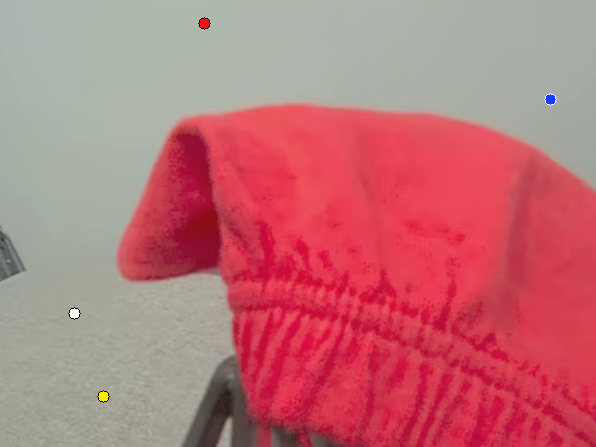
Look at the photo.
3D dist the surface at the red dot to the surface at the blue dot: 363 millimeters
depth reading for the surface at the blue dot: 621 millimeters
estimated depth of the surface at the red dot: 760 millimeters
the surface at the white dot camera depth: 462 millimeters
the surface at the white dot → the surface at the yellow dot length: 128 millimeters
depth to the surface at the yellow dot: 350 millimeters
